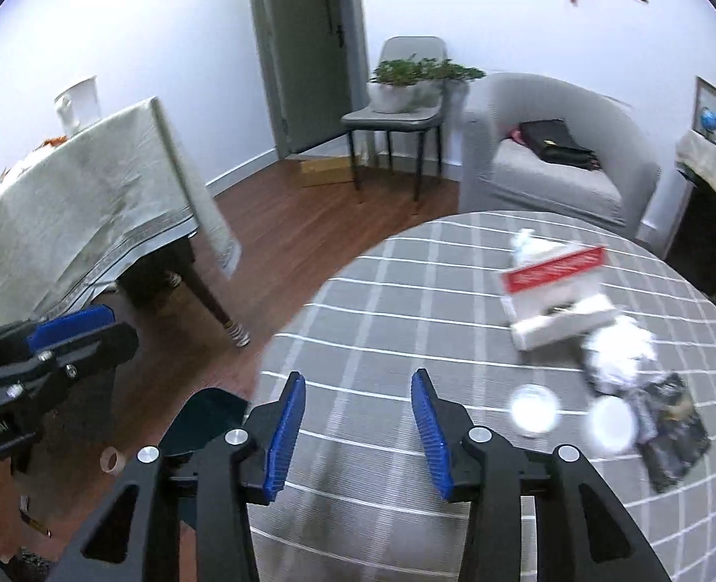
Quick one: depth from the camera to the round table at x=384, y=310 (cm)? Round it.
Approx. 22 centimetres
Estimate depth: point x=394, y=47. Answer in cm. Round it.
Approx. 120 centimetres
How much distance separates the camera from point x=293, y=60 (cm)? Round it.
Approx. 183 centimetres
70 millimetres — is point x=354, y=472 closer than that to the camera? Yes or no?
No
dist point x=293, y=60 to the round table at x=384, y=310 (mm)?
Approx. 2446 millimetres
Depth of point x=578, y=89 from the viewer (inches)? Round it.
Approx. 34 inches
